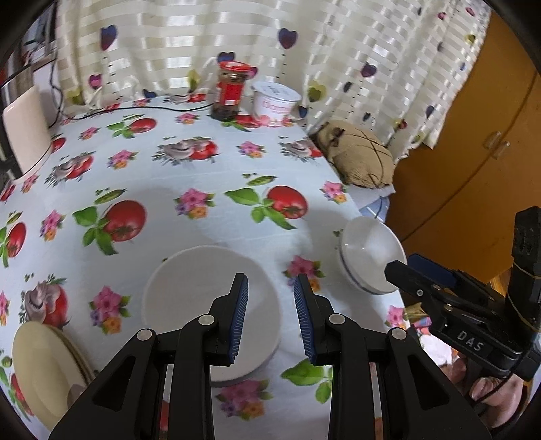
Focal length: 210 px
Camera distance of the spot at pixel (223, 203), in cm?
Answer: 28.8 centimeters.
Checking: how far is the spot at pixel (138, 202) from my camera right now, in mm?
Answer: 249 millimeters.
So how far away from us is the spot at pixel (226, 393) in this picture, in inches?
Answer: 6.3 inches.
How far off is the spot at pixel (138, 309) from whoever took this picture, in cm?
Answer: 18.0 centimeters.
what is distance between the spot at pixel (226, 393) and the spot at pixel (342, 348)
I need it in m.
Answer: 0.175 meters.
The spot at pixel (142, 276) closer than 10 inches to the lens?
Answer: Yep.
